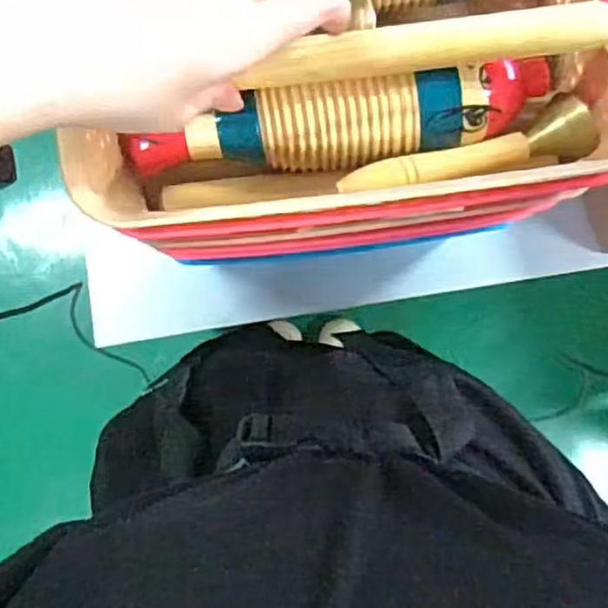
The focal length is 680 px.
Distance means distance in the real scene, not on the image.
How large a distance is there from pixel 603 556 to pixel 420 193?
0.558 feet

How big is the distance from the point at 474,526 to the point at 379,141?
0.176 metres

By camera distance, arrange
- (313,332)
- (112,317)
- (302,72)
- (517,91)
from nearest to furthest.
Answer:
(302,72) → (517,91) → (112,317) → (313,332)

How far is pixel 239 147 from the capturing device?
0.311 meters

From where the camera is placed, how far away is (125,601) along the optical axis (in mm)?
296

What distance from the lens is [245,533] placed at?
0.319 metres

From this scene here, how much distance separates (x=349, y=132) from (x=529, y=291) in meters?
1.115

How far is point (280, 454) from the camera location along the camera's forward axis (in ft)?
1.084

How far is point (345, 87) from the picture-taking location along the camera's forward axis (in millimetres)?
290

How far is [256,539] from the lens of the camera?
1.047ft

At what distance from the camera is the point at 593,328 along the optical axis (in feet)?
4.397

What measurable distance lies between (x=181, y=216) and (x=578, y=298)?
1.206m

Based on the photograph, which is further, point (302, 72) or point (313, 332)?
point (313, 332)

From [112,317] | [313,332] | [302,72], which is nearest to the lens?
[302,72]

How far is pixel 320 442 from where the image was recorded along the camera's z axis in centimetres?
33.7

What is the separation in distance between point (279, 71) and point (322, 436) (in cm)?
17.3

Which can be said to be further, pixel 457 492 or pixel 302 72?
pixel 457 492

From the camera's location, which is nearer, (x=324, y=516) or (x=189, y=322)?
(x=324, y=516)

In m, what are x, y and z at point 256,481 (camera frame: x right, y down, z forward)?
(-0.022, 0.078, 0.327)

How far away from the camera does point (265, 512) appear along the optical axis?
323 mm

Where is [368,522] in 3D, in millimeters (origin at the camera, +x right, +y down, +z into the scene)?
(29, 94, 326)

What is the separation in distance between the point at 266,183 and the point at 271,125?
0.045 meters

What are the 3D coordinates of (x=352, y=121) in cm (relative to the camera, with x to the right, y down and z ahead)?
(2.2, -8.3, 29.6)
